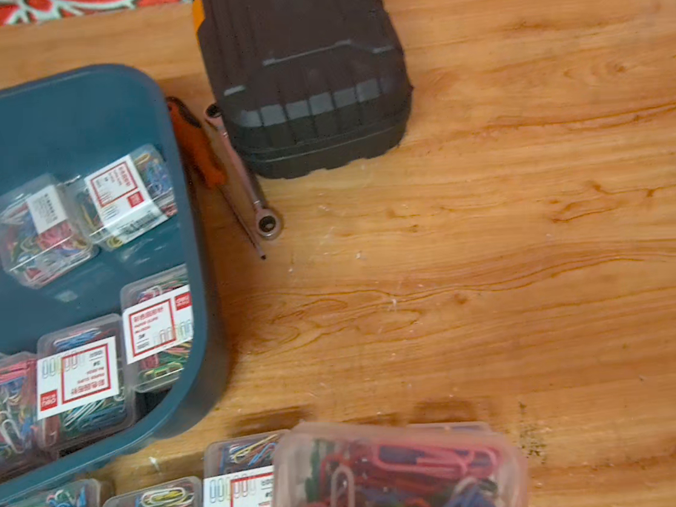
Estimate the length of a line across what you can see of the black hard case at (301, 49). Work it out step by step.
Actual span ≈ 13.4 cm
Edges: (208, 73), (392, 26)
Span in the image = √((392 − 208)² + (73 − 26)²) = 190 px
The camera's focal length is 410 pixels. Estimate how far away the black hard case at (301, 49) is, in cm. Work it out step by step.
Depth = focal length × actual span ÷ span in the image = 410 × 13.4 ÷ 190 = 28.9 cm
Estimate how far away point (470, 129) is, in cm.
34.3
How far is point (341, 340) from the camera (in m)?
0.281
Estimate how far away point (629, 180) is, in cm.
31.9
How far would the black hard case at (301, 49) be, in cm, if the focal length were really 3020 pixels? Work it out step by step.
Depth = focal length × actual span ÷ span in the image = 3020 × 13.4 ÷ 190 = 213.0 cm
